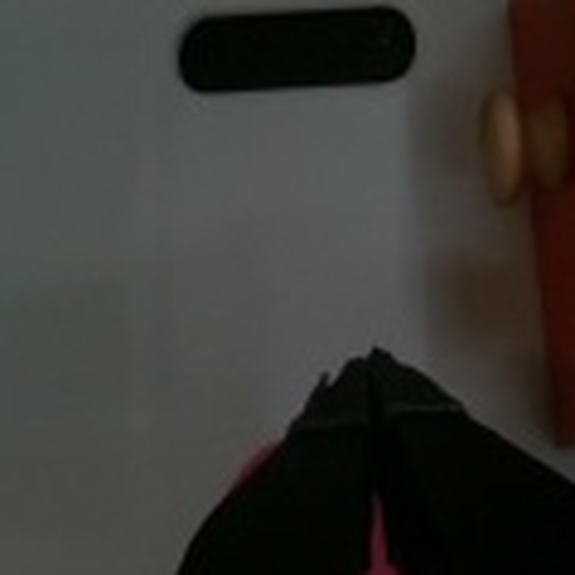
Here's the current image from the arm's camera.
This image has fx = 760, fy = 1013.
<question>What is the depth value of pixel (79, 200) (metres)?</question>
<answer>Maybe 0.262 metres.</answer>
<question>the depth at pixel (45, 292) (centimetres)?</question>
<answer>That's 25.7 centimetres.</answer>
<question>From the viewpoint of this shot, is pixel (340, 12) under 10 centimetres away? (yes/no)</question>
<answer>no</answer>
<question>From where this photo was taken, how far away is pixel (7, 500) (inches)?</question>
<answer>Maybe 9.6 inches.</answer>
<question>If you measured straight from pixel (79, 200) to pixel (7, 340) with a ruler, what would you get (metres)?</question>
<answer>Estimated: 0.042 metres.</answer>
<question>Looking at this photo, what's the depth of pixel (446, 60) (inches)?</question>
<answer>Its depth is about 10.3 inches.</answer>
